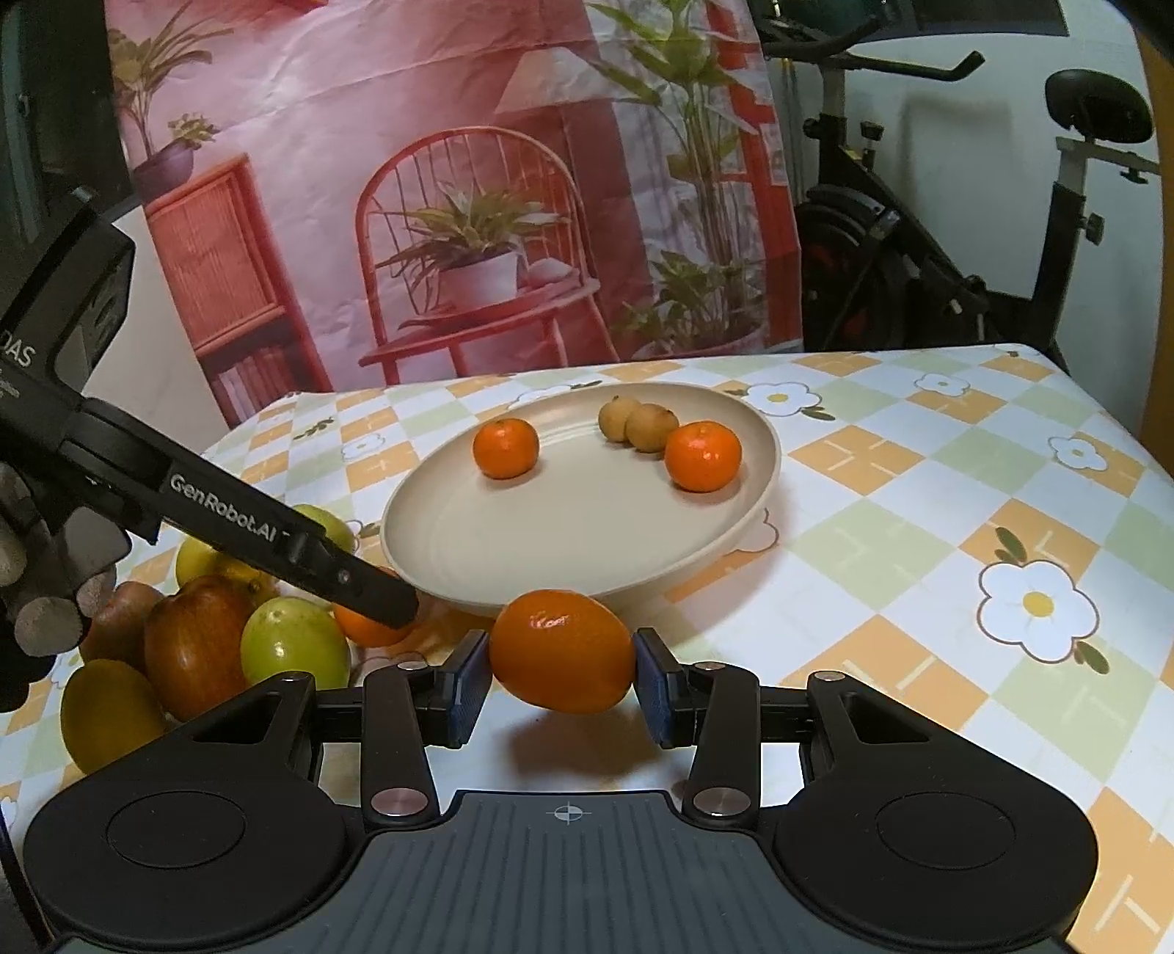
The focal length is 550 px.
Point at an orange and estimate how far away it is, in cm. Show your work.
Location: (560, 650)
Edge pixels: (548, 708), (577, 594)
Span in the image = √((577 − 548)² + (708 − 594)²) = 118 px
Physical span ≈ 2.9 cm
Distance = focal length × physical span ÷ span in the image = 550 × 2.9 ÷ 118 = 13.5 cm
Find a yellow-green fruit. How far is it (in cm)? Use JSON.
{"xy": [111, 713], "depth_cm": 15.8}
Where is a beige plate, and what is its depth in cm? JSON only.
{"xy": [596, 521], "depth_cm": 26.0}
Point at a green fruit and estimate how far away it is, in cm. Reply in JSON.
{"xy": [291, 634], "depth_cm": 18.1}
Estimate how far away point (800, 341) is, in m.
1.19
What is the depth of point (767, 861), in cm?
4.7
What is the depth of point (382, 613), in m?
0.20
